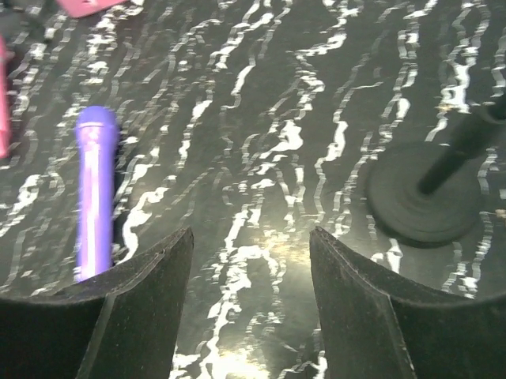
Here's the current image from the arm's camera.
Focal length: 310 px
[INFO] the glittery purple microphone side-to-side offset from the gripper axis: left 7in
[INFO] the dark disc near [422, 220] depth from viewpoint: 11in
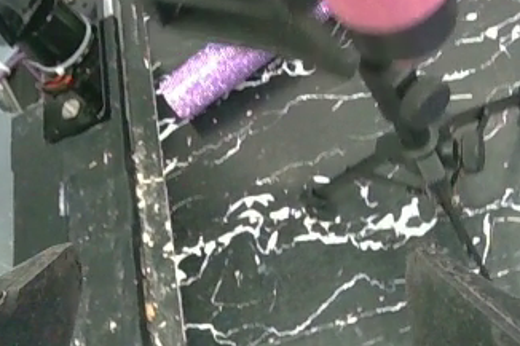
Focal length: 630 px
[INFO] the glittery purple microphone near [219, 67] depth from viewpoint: 19in
